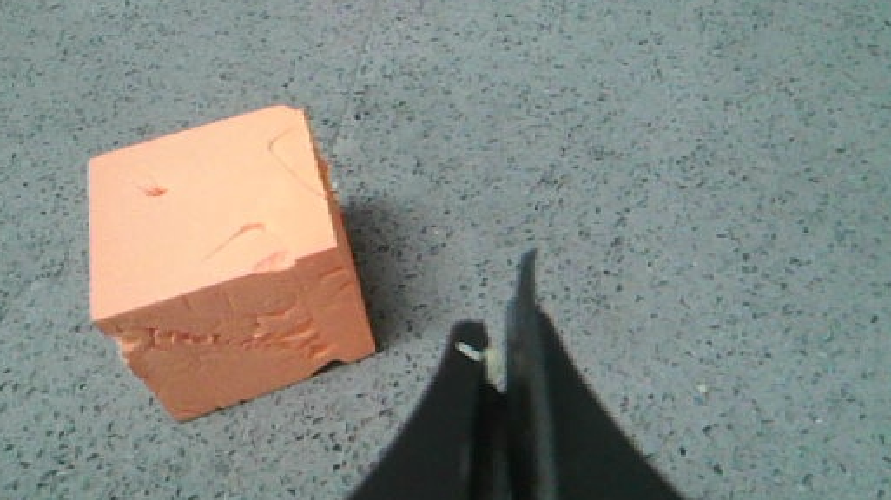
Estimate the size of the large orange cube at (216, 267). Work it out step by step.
Physical size ≈ 8.2 cm
Edge pixels: (178, 134), (253, 396)
Size in pixels = sqrt((253 - 178)^2 + (396 - 134)^2) = 273 px
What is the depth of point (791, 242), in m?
0.28
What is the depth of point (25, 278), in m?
0.30
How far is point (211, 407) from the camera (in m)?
0.26
